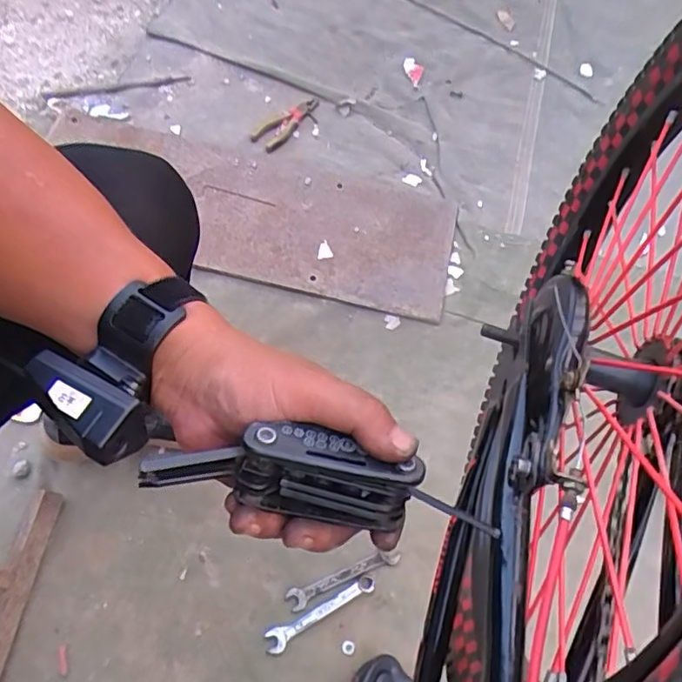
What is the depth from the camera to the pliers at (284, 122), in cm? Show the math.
Edge pixels: (253, 142), (315, 97)
Real span across the view ≈ 15.8 cm
Apparent span = √((315 - 253)² + (142 - 97)²) = 77 px
Focal length ≈ 570 px
Distance = focal length · real span / apparent span = 570 · 15.8 / 77 = 117.0 cm
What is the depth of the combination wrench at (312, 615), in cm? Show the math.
Edge pixels: (266, 650), (373, 579)
Real span across the view ≈ 16.5 cm
Apparent span = √((373 - 266)² + (650 - 579)²) = 128 px
Distance = focal length · real span / apparent span = 570 · 16.5 / 128 = 73.5 cm
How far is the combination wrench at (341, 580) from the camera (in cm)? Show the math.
Edge pixels: (293, 601), (398, 550)
Real span across the view ≈ 15.5 cm
Apparent span = √((398 - 293)² + (601 - 550)²) = 117 px
Distance = focal length · real span / apparent span = 570 · 15.5 / 117 = 75.5 cm
